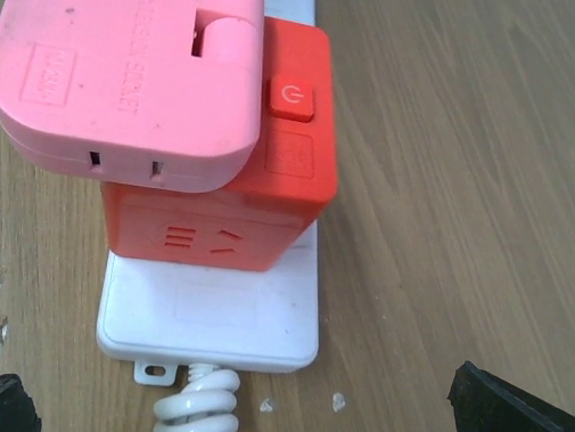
Question: Does the hand's line of travel pass the socket at pixel (206, 312) at a distance of 5 centimeters or less?
Answer: yes

Question: how far ahead along the gripper direction is the socket at pixel (206, 312)
I need it in centimetres. Leave out the unit.
Answer: 5.7

